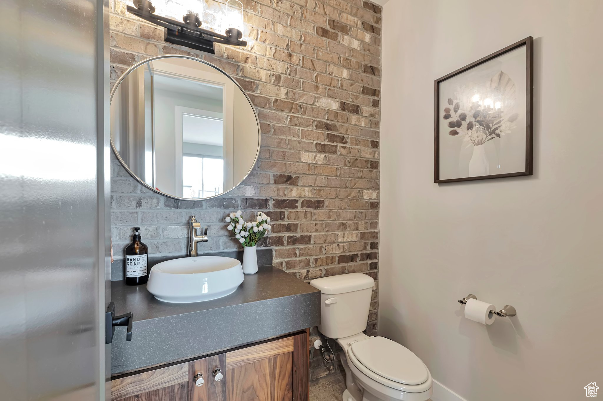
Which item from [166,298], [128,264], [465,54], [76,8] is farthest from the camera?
[465,54]

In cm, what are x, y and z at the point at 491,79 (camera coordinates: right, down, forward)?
(99, -63, 145)

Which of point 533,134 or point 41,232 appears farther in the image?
point 533,134

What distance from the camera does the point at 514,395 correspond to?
1.36 m

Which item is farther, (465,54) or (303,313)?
(465,54)

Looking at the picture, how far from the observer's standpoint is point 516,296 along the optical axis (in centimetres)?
136

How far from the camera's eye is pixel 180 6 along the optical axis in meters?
1.43

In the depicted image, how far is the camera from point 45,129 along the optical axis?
255mm

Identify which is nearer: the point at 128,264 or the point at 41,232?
the point at 41,232

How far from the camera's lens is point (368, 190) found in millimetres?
2125

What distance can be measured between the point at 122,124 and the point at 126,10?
1.77 ft

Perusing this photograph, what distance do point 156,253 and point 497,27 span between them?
210cm

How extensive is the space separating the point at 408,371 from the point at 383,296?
80cm

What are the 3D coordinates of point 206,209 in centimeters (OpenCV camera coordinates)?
(-53, 5, 155)

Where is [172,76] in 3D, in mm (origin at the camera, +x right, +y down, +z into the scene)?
(-668, -646, 1458)

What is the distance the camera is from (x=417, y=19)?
1874mm

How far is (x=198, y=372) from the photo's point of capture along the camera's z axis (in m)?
1.05

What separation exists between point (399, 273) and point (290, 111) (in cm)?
135

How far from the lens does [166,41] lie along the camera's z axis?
1433 mm

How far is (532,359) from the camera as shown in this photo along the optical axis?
1.29 metres

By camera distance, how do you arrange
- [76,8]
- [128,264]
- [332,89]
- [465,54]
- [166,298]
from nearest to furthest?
[76,8], [166,298], [128,264], [465,54], [332,89]

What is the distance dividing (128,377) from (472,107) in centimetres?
198

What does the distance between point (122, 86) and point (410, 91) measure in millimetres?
1722
